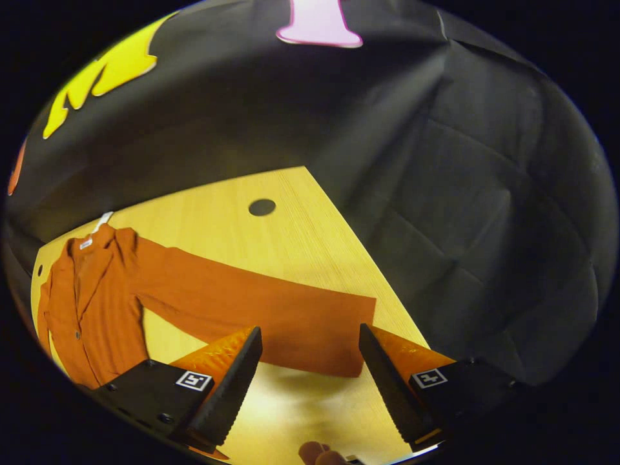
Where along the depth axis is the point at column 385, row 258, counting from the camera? 78.7 centimeters
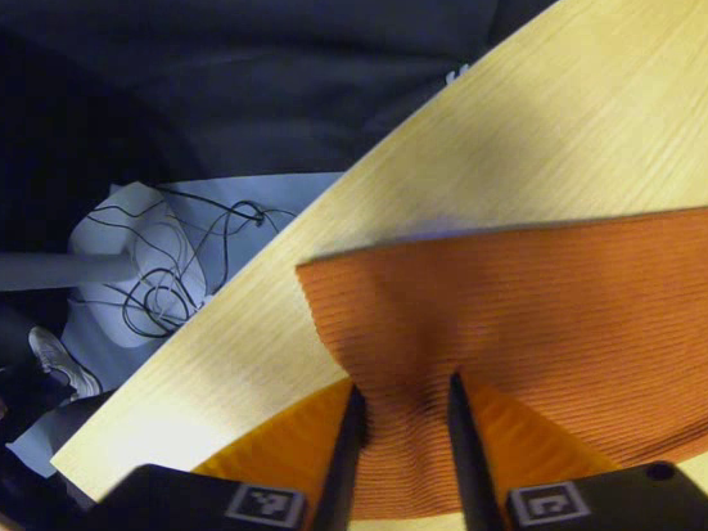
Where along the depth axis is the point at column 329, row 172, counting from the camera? 95.6 centimeters
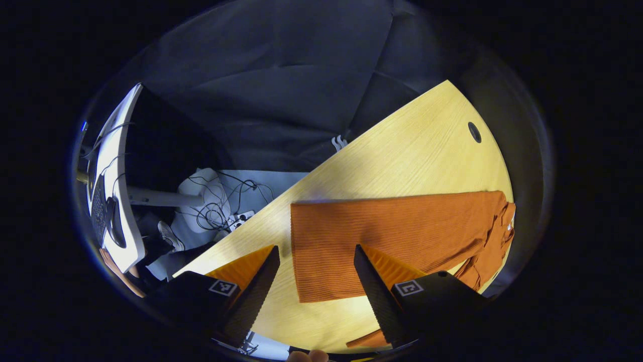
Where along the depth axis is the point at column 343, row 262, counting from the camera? 13.8 centimeters
